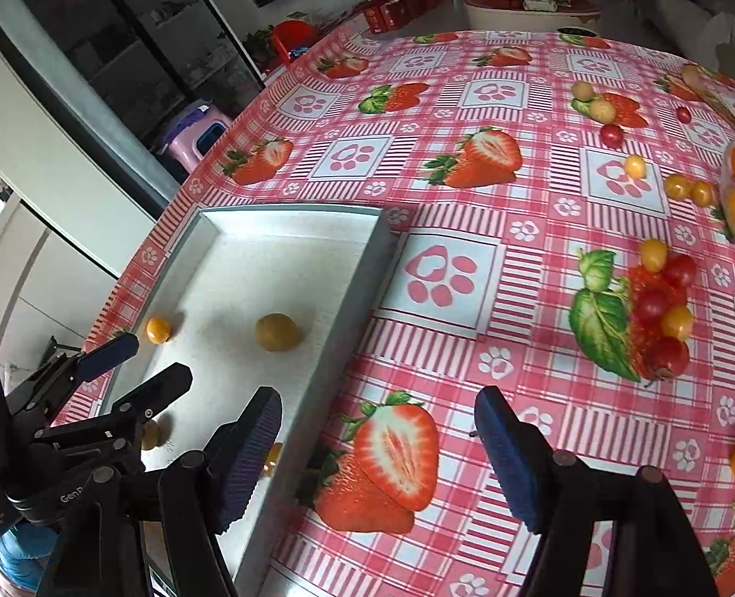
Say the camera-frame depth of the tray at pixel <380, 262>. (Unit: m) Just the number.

0.214

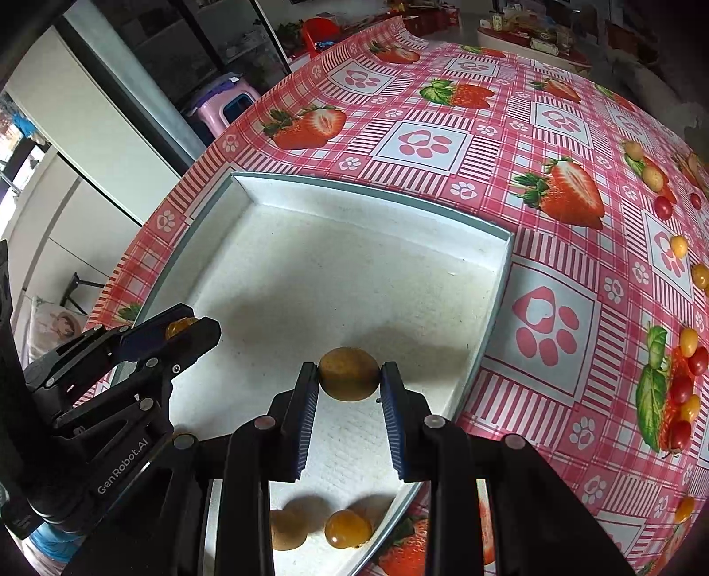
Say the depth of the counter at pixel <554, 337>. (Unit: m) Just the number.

0.119

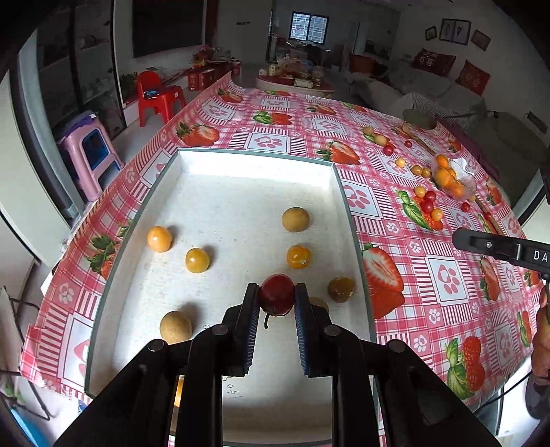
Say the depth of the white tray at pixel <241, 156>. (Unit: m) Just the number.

0.255

